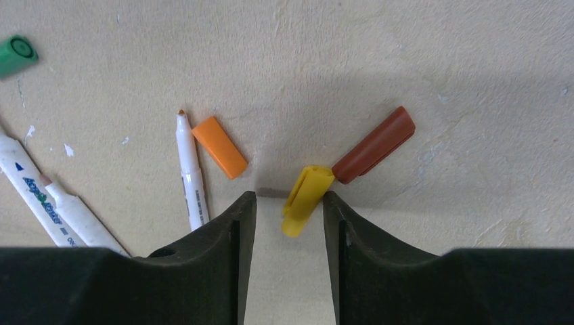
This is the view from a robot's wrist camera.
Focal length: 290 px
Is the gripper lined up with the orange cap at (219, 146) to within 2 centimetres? no
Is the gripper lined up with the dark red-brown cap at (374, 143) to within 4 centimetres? no
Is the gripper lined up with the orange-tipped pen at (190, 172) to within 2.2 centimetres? no
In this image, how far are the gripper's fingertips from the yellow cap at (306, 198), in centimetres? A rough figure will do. 1 centimetre
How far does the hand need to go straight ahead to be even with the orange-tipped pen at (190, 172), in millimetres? 8 millimetres
